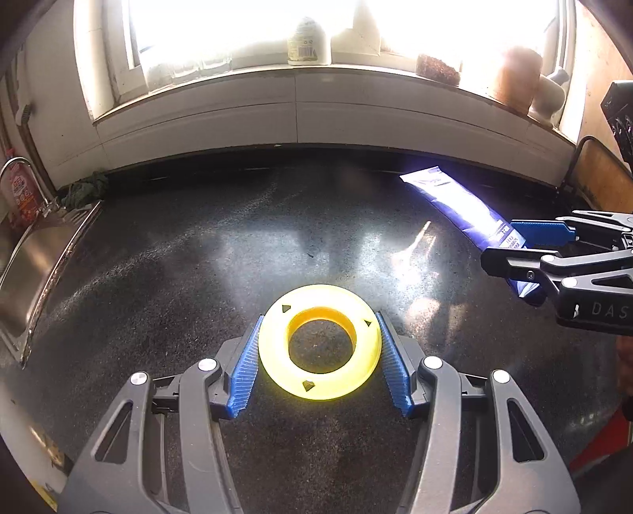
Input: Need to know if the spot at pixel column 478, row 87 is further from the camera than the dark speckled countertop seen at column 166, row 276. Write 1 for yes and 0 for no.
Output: 1
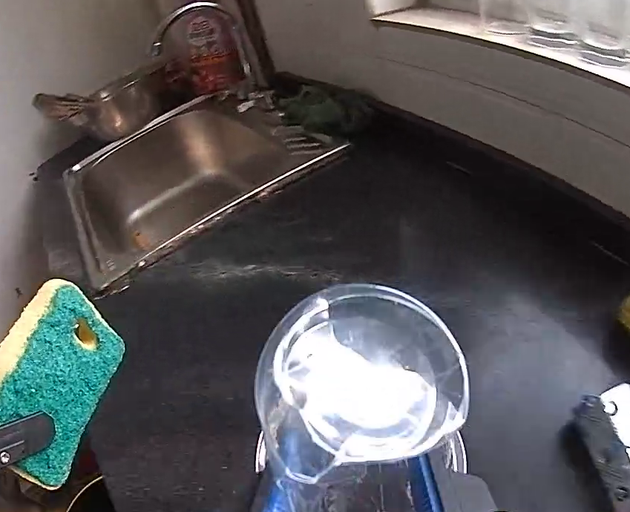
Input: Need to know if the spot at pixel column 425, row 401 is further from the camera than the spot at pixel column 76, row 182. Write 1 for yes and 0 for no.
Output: 0
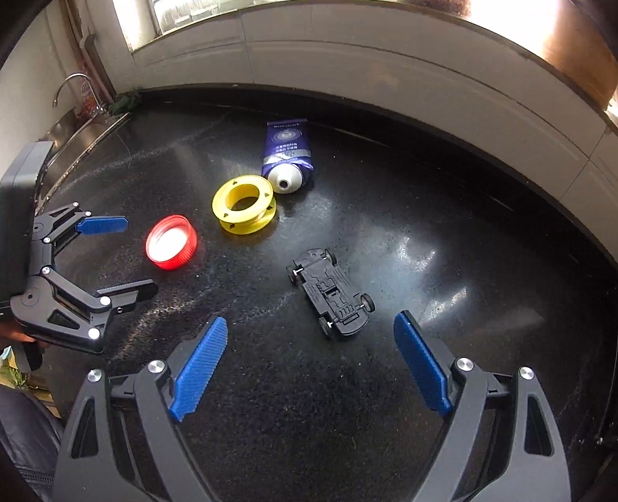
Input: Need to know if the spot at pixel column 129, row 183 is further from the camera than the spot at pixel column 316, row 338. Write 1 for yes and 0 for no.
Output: 1
